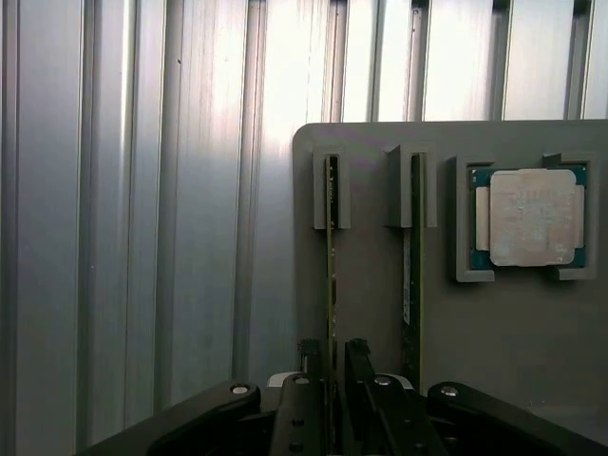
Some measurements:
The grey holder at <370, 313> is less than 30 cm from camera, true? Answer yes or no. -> Yes.
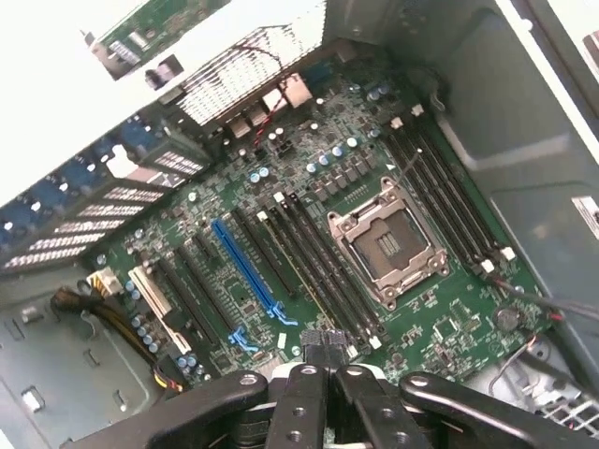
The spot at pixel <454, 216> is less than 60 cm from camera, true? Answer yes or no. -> Yes.
